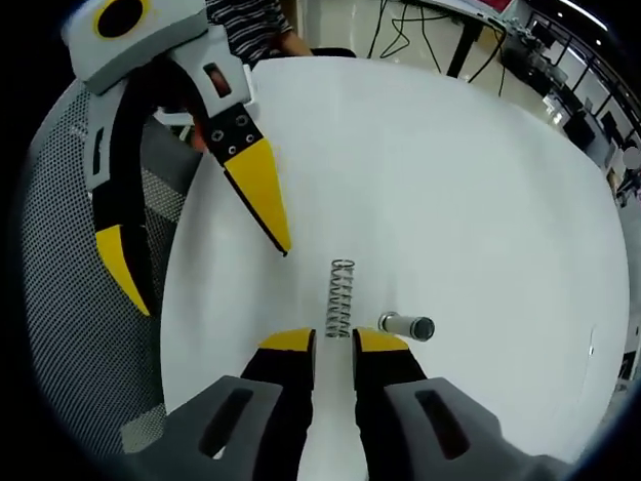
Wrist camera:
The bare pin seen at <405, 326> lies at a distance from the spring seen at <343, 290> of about 55mm.
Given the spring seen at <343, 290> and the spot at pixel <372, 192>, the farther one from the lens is the spot at pixel <372, 192>.
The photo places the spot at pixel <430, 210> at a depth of 164mm.
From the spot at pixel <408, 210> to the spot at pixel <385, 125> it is 101mm.
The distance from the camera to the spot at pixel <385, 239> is 157mm.
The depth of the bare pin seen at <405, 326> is 96mm.
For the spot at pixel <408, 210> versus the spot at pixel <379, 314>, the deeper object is the spot at pixel <408, 210>.
